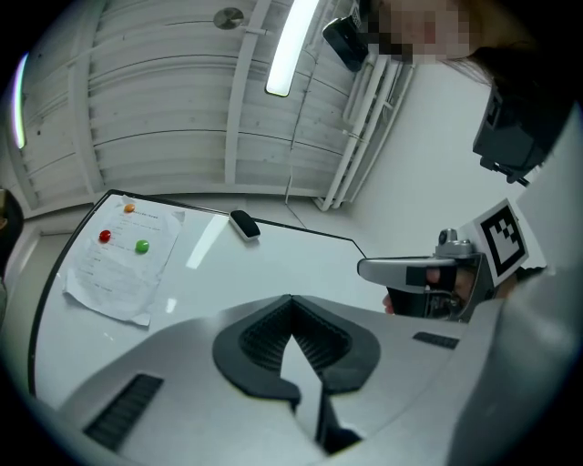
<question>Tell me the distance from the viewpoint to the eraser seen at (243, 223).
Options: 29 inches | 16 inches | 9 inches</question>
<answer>16 inches</answer>
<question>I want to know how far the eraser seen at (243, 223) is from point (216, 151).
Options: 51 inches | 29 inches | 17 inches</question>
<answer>51 inches</answer>
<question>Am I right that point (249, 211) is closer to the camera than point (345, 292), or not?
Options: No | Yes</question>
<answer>No</answer>
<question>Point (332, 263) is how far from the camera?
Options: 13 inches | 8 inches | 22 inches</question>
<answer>22 inches</answer>
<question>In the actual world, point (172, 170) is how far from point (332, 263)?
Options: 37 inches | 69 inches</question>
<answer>69 inches</answer>
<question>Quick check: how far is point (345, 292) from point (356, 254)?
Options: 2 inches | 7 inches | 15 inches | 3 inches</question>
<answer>15 inches</answer>
